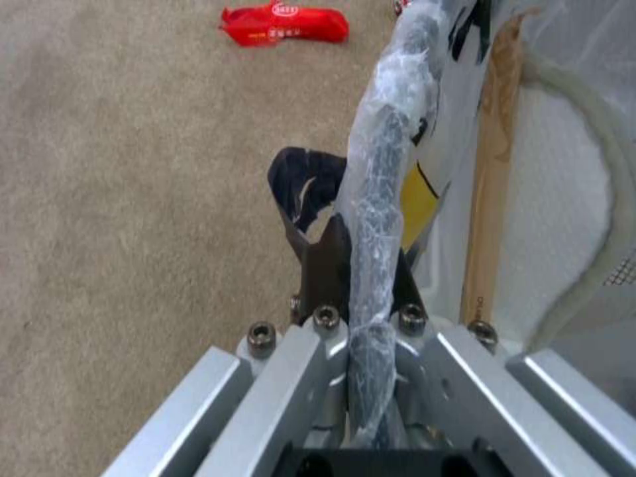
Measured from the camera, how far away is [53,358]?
39.1cm

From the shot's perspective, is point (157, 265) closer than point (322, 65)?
Yes

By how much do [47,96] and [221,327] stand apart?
42.0 cm

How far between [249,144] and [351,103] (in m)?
0.18

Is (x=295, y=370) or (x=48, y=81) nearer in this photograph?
(x=295, y=370)

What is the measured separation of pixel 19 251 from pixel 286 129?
39.1 cm

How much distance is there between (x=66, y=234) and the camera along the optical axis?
44.2 centimetres

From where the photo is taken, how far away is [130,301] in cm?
41.8

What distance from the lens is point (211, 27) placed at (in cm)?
57.8

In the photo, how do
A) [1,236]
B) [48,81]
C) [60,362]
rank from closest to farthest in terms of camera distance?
[60,362] → [1,236] → [48,81]

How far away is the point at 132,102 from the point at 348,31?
1.223 feet

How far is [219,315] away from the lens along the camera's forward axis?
1.370 feet

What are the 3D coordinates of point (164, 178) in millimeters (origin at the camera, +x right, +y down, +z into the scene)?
(-229, -71, 477)

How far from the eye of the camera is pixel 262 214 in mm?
465

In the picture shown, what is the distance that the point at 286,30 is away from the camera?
56.0cm

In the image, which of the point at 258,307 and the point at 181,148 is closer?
the point at 258,307

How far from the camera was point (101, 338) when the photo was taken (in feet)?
1.32

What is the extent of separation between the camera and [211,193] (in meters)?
0.47

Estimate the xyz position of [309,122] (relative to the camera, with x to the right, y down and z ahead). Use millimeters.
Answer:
(-15, -144, 520)

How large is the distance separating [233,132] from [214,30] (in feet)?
0.59

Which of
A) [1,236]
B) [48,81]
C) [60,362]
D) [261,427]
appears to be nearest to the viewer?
[261,427]

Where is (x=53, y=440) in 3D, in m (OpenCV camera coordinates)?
(-0.302, 0.169, 0.364)

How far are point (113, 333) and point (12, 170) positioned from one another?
0.859ft
